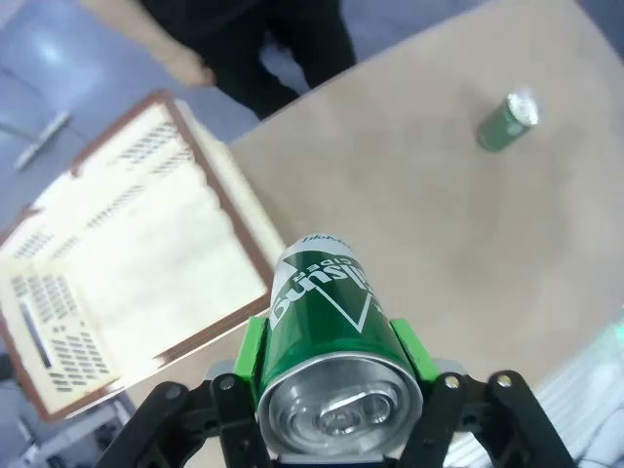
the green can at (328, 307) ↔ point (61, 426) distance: 216 centimeters
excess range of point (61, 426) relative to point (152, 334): 91 centimeters
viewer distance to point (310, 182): 51 centimeters
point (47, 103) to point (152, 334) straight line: 186 centimeters
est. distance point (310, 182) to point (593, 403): 81 centimeters
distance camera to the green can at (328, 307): 12 centimeters
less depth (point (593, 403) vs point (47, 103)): Point (593, 403)
